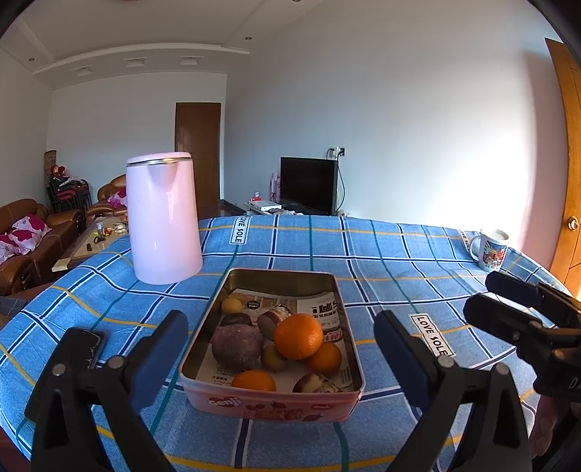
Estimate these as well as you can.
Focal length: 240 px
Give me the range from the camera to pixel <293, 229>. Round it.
52 centimetres.
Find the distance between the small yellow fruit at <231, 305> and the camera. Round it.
28 centimetres.
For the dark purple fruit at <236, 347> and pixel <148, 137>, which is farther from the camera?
Pixel <148, 137>.
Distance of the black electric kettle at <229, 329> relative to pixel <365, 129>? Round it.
I'd need a view that shows the black electric kettle, and this one doesn't.
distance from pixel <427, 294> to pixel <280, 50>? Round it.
305 centimetres.
